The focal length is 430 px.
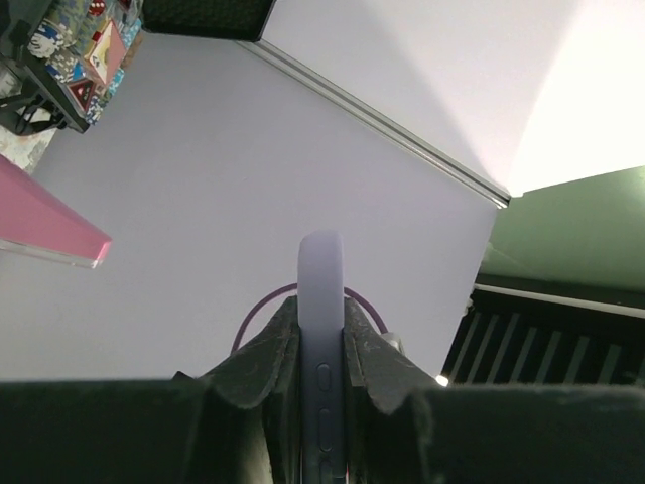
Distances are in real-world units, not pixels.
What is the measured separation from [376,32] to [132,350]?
72.4cm

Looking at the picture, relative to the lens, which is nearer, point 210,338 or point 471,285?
point 210,338

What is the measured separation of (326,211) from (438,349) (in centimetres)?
42.3

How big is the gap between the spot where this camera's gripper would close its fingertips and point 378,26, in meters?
0.67

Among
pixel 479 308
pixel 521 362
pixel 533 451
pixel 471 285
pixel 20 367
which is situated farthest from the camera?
pixel 479 308

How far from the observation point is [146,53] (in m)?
0.84

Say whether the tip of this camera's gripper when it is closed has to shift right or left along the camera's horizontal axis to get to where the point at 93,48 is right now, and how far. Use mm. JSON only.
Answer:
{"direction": "left", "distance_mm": 290}

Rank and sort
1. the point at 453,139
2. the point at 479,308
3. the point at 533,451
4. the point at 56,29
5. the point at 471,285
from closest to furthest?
the point at 533,451, the point at 56,29, the point at 453,139, the point at 471,285, the point at 479,308

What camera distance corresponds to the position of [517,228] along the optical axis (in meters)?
1.90

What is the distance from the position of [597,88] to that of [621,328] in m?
1.64

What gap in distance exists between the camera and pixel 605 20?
0.52 metres

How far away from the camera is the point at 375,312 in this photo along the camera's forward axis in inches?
37.88

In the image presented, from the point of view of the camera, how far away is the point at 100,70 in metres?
0.59

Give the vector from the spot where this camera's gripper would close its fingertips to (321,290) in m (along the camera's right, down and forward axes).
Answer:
(0.000, -0.008, -0.040)

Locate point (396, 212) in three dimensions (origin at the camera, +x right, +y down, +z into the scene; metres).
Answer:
(0.170, -0.068, 0.995)

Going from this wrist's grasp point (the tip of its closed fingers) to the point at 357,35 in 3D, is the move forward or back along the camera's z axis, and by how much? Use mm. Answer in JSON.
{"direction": "forward", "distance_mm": 599}

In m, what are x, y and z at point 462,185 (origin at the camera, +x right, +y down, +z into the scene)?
(0.340, -0.139, 1.053)

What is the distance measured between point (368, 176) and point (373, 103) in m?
0.16

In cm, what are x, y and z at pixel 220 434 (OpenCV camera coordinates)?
(-1.1, 2.0, 4.6)

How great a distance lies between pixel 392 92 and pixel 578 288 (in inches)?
65.11

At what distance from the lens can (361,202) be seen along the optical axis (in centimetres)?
97.0

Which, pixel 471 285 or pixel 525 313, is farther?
pixel 525 313

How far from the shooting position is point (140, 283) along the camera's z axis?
83.2cm

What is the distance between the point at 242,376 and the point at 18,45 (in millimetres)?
508

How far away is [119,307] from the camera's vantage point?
0.82 metres

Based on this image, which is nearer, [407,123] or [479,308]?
[407,123]

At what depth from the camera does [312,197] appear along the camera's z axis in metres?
0.94
